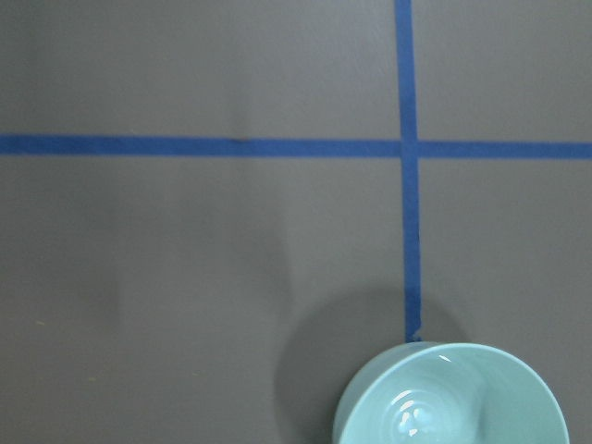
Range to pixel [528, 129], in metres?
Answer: Approx. 0.252 metres.
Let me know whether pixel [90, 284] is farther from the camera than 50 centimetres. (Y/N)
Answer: N.
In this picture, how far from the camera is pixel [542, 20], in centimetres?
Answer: Approx. 25.3 centimetres.
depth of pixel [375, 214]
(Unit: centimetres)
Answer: Approx. 23.9 centimetres.
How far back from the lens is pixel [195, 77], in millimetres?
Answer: Approx. 224 millimetres.
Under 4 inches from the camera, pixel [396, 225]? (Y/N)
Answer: N.
